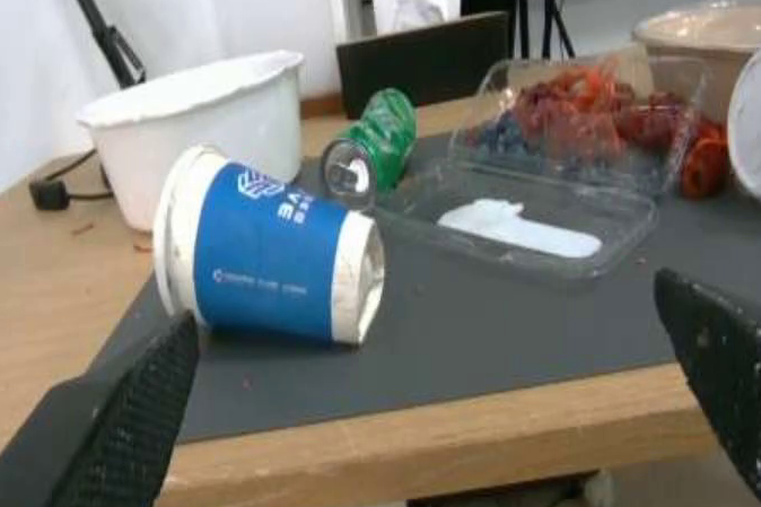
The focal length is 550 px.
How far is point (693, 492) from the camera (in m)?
1.177
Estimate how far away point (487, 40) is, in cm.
73.3
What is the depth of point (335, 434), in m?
0.267
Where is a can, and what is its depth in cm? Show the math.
Position in the image: (254, 253)
Opposite edges: (156, 218), (380, 297)
Size in the image = sqrt((380 - 156)^2 + (297 - 218)^2) = 238 px
Actual size ≈ 13.5 cm
Distance = focal length * actual size / size in the image = 550 * 13.5 / 238 = 31.2 cm
